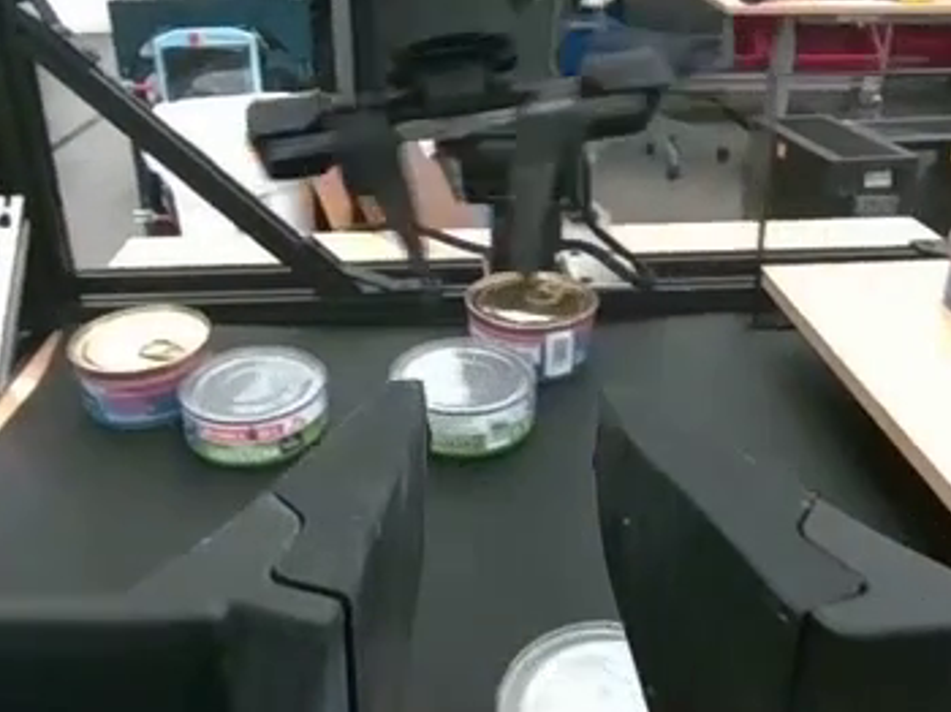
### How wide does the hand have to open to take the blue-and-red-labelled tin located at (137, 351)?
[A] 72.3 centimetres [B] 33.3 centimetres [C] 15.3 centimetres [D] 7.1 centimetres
[D]

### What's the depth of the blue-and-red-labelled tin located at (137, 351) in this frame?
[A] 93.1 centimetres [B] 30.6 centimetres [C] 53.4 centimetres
[C]

